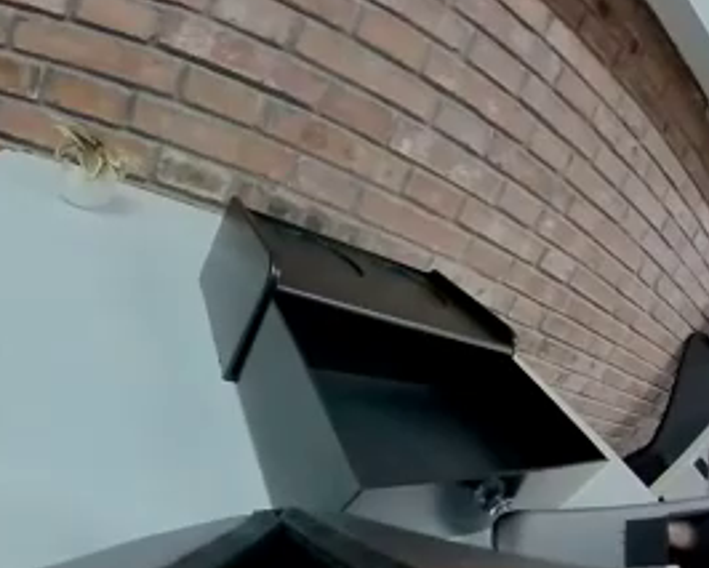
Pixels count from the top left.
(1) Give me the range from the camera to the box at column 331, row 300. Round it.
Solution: Approximately 24 cm.
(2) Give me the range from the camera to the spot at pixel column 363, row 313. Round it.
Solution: Approximately 25 cm.
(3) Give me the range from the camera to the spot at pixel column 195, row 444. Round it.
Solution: Approximately 18 cm.
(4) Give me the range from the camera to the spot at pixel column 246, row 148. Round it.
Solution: Approximately 53 cm.
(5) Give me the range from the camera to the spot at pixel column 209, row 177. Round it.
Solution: Approximately 52 cm.
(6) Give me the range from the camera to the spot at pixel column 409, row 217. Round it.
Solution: Approximately 66 cm.
